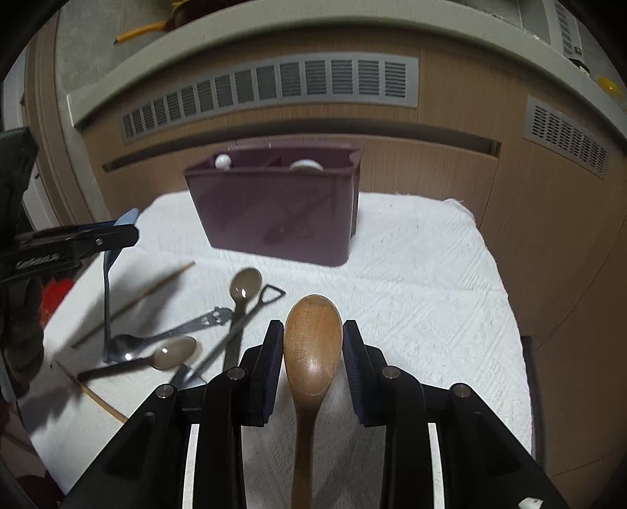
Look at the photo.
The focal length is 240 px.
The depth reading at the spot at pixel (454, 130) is 10.8 inches.
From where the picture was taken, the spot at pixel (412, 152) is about 12.4 inches away.
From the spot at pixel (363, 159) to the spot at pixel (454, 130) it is 6.1 inches.
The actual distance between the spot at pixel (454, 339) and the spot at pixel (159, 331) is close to 10.6 inches.
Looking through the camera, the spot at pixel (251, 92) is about 11.5 inches away.
